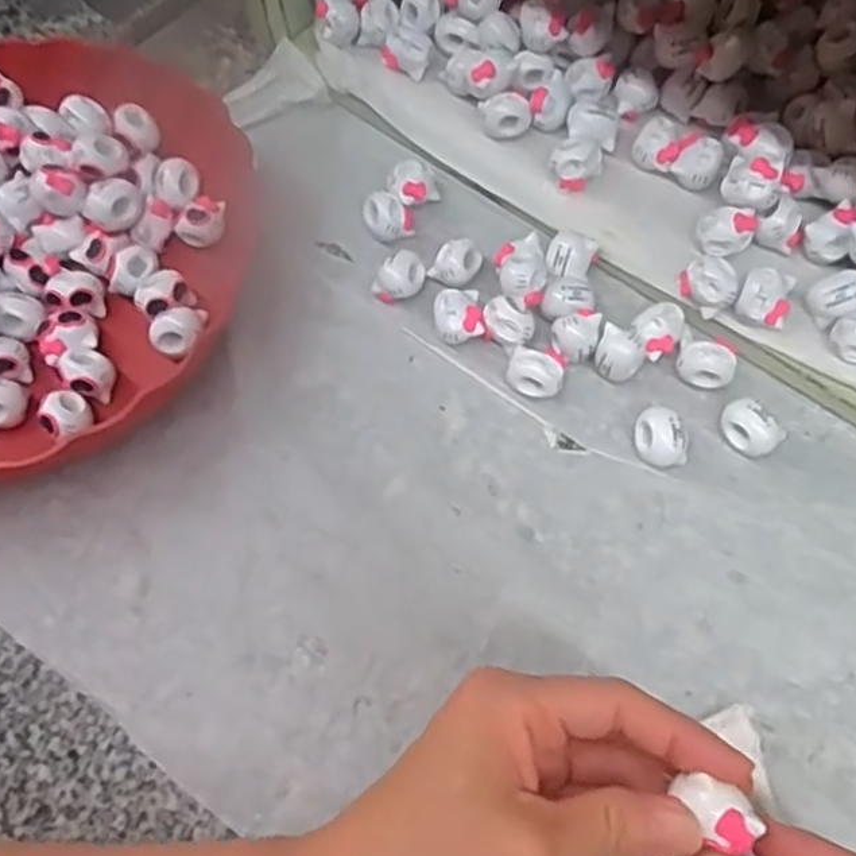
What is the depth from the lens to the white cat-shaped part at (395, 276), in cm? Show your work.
Opposite edges: (374, 277), (425, 277)
True span parallel to the image plane ≈ 2.5 cm
Span in the image = 425 − 374 = 51 px
Focal length ≈ 850 px
Distance from the camera = focal length × true span / span in the image = 850 × 2.5 / 51 = 41.7 cm
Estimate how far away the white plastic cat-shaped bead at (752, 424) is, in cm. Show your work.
Opposite edges: (725, 405), (773, 451)
True span parallel to the image plane ≈ 2.9 cm
Span in the image = √((773 − 725)² + (451 − 405)²) = 66 px
Distance from the camera = focal length × true span / span in the image = 850 × 2.9 / 66 = 37.3 cm
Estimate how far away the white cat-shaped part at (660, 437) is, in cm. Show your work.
Opposite edges: (660, 406), (660, 469)
True span parallel to the image plane ≈ 2.7 cm
Span in the image = 469 − 406 = 63 px
Distance from the camera = focal length × true span / span in the image = 850 × 2.7 / 63 = 36.4 cm
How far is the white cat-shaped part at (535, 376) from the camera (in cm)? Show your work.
Opposite edges: (505, 372), (565, 372)
True span parallel to the image plane ≈ 2.7 cm
Span in the image = 565 − 505 = 60 px
Distance from the camera = focal length × true span / span in the image = 850 × 2.7 / 60 = 38.2 cm
